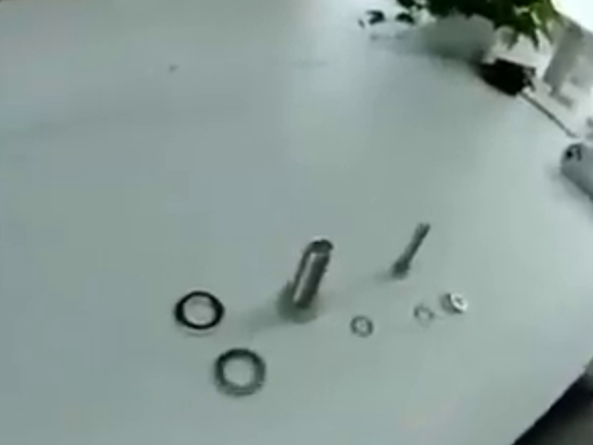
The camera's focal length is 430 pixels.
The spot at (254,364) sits 278 millimeters from the camera.
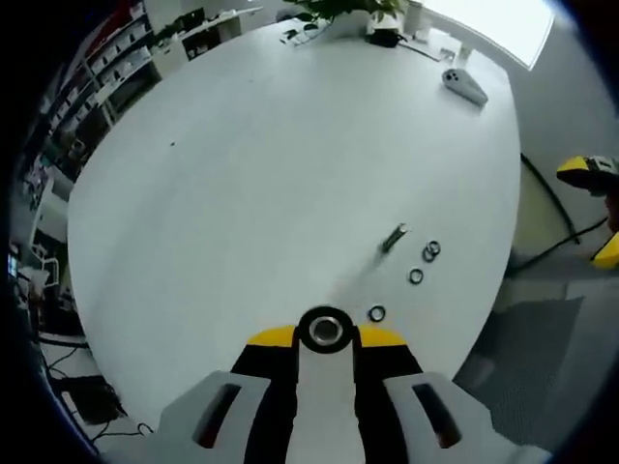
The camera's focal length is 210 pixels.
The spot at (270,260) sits 221 millimeters from the camera.
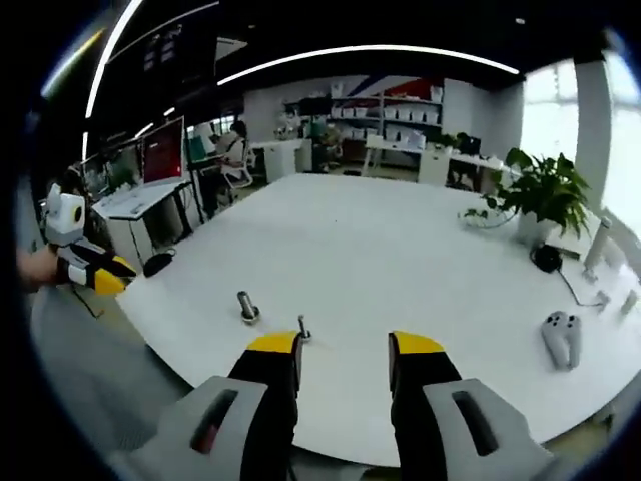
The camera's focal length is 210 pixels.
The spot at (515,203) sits 513 millimeters from the camera.
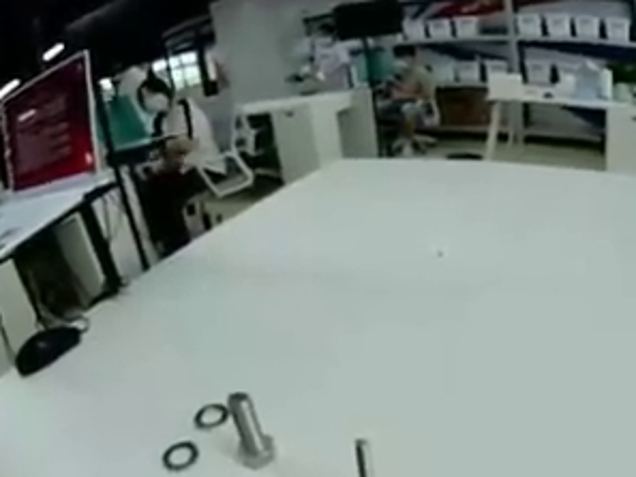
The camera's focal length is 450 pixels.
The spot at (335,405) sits 391 millimeters from the camera.
